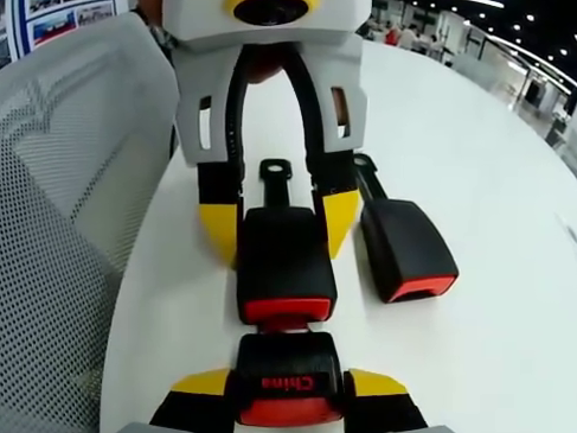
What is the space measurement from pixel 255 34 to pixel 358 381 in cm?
15.4

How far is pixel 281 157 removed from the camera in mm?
252

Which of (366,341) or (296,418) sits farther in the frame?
(366,341)

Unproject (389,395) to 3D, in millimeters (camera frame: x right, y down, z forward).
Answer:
(38, 64, 70)

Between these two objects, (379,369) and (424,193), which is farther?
(424,193)

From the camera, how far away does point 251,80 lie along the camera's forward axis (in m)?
0.139

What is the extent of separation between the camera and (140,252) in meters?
0.169

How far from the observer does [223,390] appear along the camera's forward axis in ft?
0.242

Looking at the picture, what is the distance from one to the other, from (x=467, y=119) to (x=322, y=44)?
0.531 metres

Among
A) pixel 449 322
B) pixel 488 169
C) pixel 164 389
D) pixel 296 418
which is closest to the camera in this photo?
pixel 296 418

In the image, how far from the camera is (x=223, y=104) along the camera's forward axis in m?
0.115

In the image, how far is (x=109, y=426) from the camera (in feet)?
0.265

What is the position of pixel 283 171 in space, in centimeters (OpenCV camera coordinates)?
(-0.4, -4.1, 22.5)

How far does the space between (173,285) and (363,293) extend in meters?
0.128

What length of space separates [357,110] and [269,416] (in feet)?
0.519

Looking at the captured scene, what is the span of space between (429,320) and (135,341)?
0.197m

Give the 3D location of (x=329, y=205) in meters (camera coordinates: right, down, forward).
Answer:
(0.024, -0.006, 0.146)

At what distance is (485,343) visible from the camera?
0.127 metres

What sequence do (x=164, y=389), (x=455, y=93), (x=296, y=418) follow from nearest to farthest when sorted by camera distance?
(x=296, y=418)
(x=164, y=389)
(x=455, y=93)

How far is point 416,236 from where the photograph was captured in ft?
0.492

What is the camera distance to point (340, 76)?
4.57 inches

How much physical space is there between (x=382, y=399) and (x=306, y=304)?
0.064 m

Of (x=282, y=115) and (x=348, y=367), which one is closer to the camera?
(x=348, y=367)
